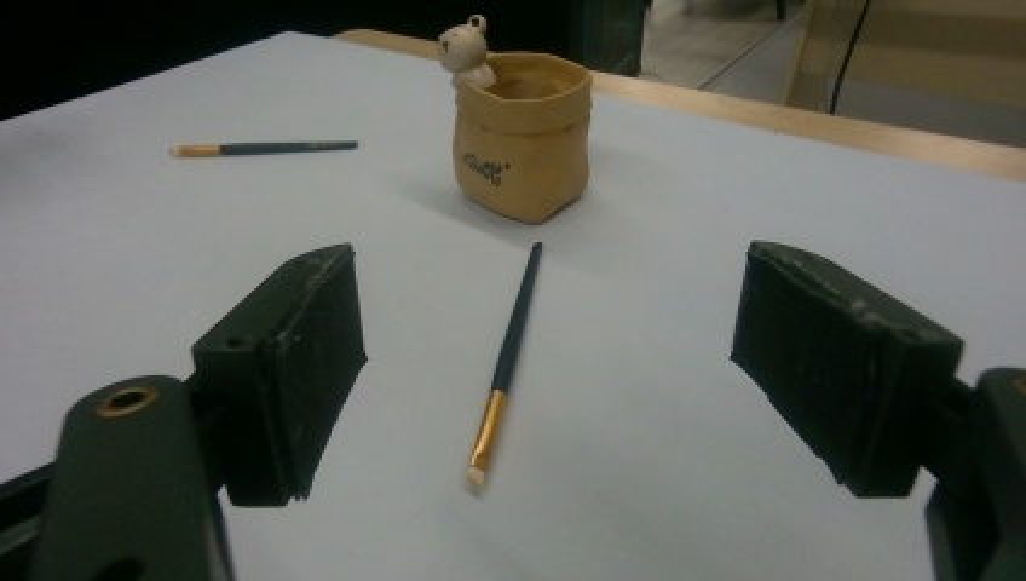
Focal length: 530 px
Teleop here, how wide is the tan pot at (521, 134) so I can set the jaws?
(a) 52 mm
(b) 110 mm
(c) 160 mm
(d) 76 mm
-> d
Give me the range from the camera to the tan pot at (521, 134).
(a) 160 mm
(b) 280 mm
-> b
